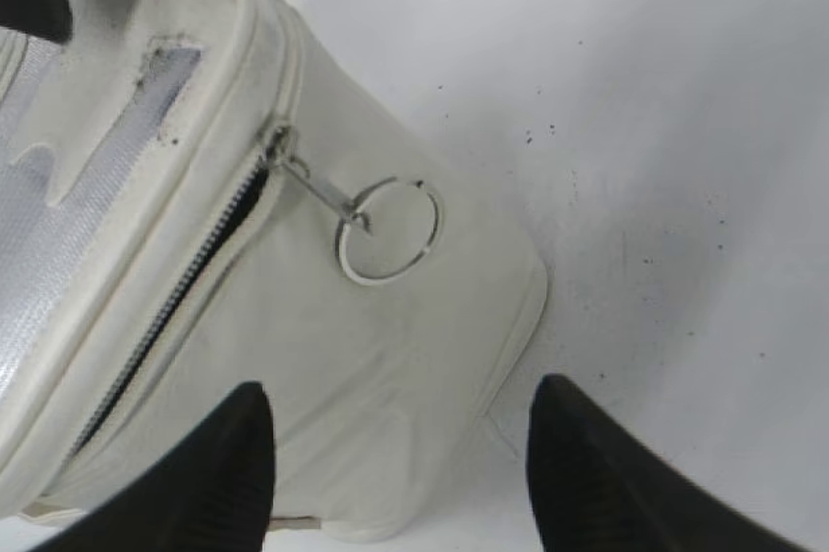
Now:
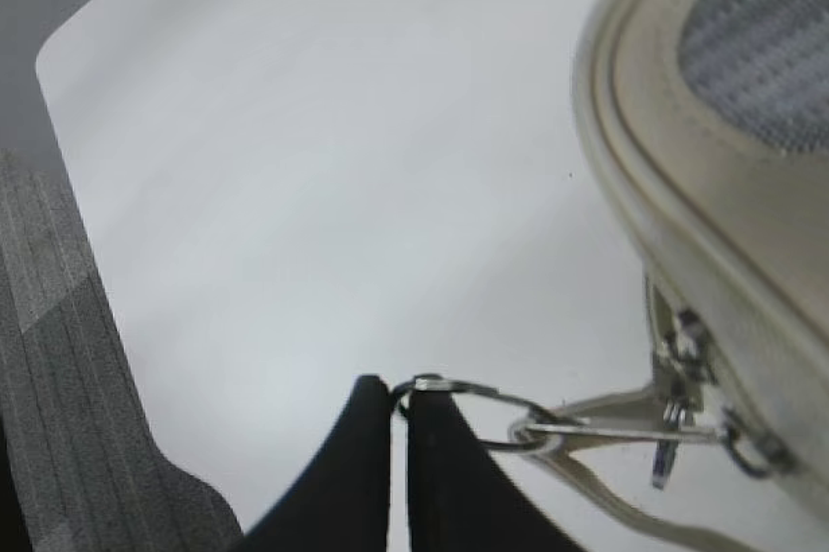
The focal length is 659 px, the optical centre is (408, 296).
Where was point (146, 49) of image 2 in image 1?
out of view
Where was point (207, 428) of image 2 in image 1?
out of view
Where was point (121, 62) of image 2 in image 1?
out of view
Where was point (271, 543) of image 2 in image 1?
on the gripper
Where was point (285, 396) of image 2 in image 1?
out of view
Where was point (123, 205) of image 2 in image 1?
out of view
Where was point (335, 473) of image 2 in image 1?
on the gripper
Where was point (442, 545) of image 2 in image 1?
on the gripper
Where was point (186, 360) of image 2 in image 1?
out of view
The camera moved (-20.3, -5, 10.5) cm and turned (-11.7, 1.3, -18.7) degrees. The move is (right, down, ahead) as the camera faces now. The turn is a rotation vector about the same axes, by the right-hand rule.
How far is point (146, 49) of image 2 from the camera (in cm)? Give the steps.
Same point in image 1: out of view, so can't triangulate
Depth by eye: about 34.6 cm
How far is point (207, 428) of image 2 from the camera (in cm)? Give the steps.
Same point in image 1: out of view, so can't triangulate
Depth by eye: about 24.4 cm
